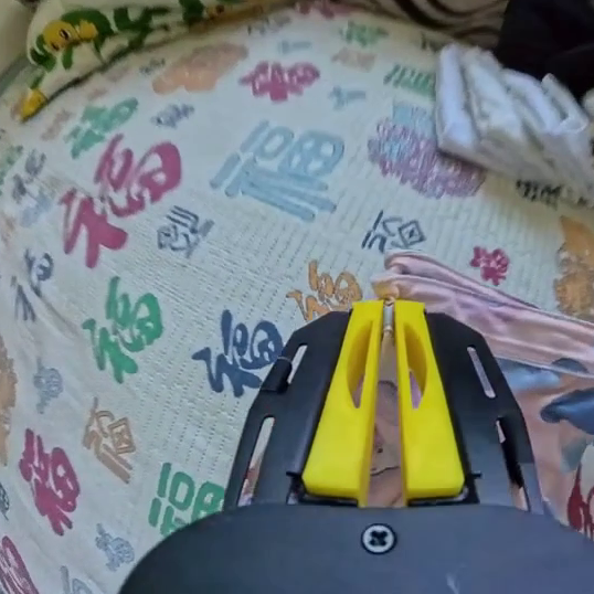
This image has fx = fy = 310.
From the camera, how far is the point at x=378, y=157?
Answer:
0.364 m.
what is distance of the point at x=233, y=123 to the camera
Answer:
0.420 m.
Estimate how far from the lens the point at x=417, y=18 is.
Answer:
0.484 m.
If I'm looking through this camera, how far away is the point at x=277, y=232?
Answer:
0.346 m.
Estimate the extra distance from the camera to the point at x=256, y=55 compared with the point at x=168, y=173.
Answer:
0.087 m.
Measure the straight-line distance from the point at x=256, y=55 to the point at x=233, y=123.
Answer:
0.206 m.
